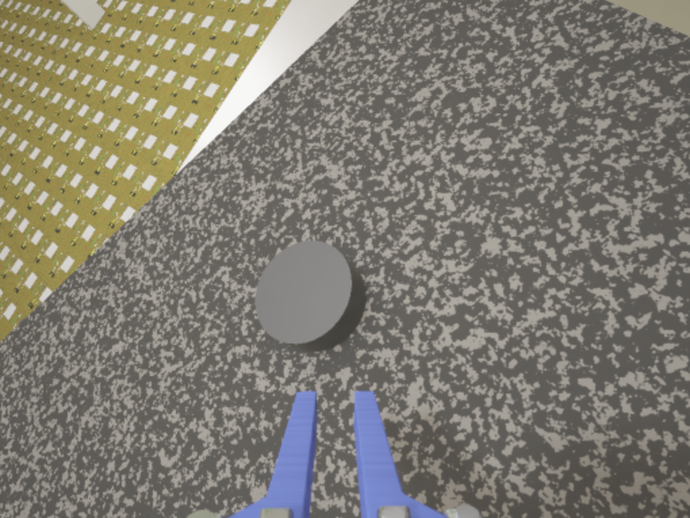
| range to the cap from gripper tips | 3 inches |
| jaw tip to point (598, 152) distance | 7 inches |
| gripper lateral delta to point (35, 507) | Left 8 inches |
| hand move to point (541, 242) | Right 4 inches, up 2 inches, forward 3 inches |
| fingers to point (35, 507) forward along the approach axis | 4 inches |
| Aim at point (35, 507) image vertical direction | Down |
